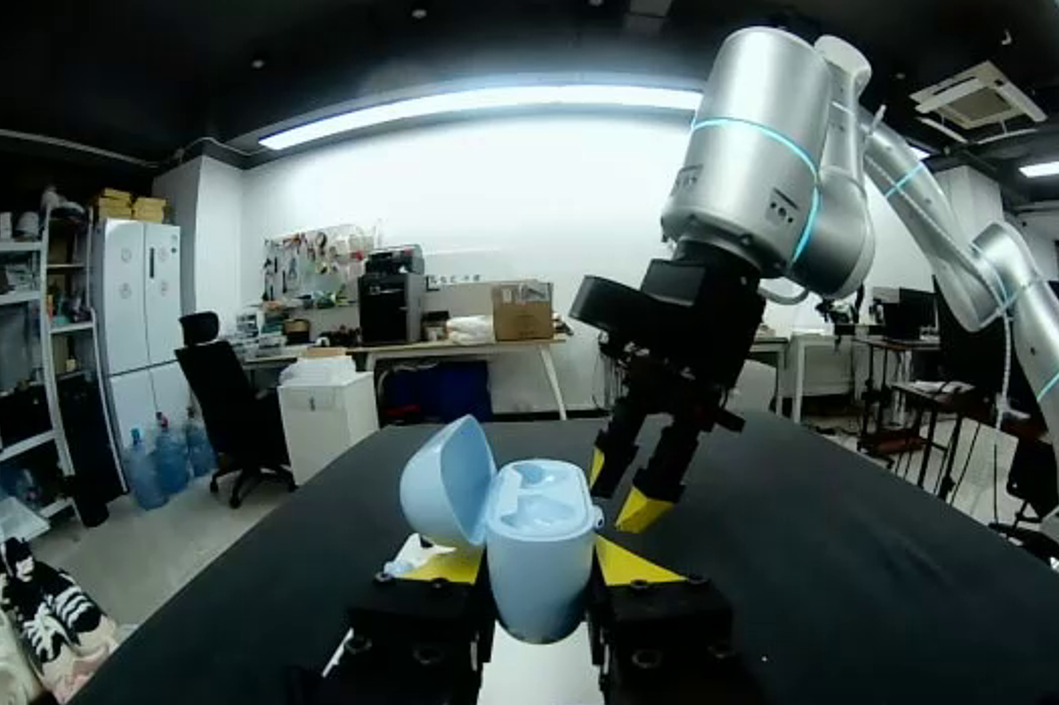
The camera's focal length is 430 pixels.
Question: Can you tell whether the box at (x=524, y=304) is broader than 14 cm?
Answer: Yes.

